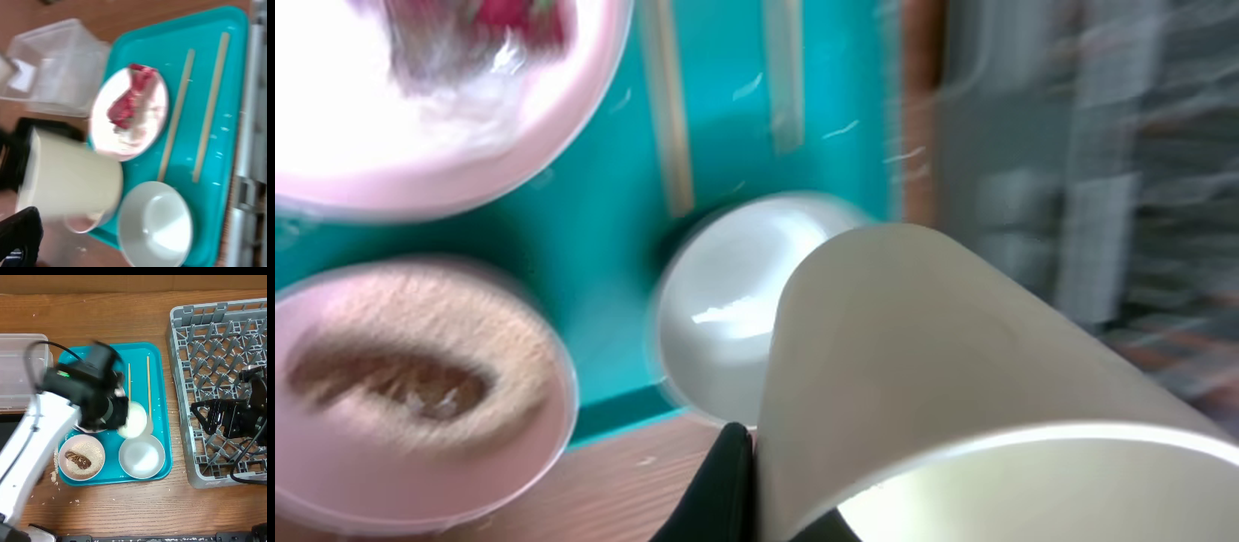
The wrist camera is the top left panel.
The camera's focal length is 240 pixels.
left or right of the gripper, the red wrapper at (129, 104)? Tell me briefly.
Left for the red wrapper at (129, 104).
How far should the end effector advance along its axis to be level with the red wrapper at (129, 104) (meters)? Tell me briefly.
Around 0.302 m to go.
